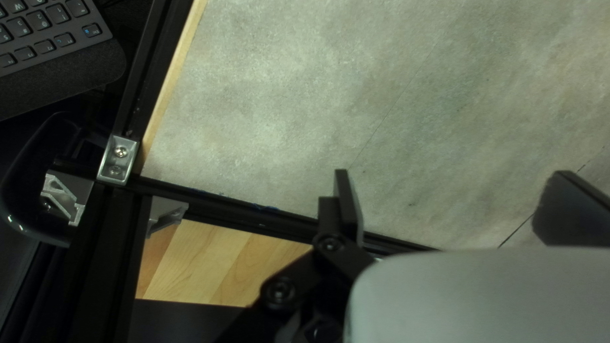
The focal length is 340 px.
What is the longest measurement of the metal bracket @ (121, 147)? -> 3.4 centimeters
